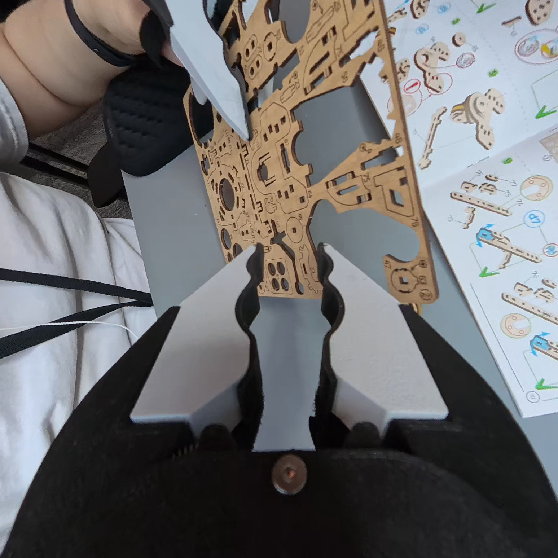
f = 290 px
Find the depth of the spot at [431, 223]. I need it in metres. A rough figure will do. Answer in a sentence.
It's roughly 0.19 meters from the lens.
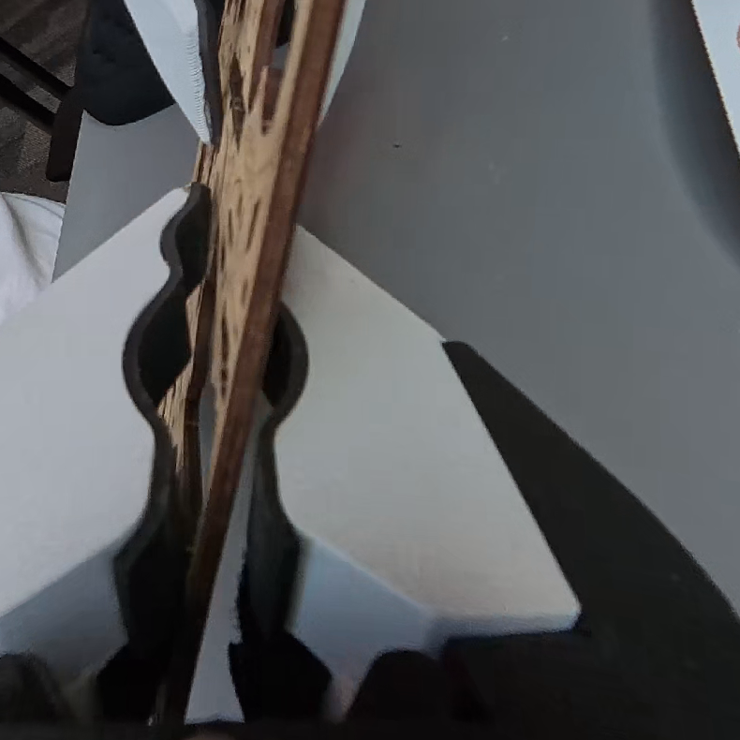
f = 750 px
Find the depth of the spot at [426, 285]. I need it in metres. A rough figure will do. Answer in a sentence.
It's roughly 0.22 meters from the lens.
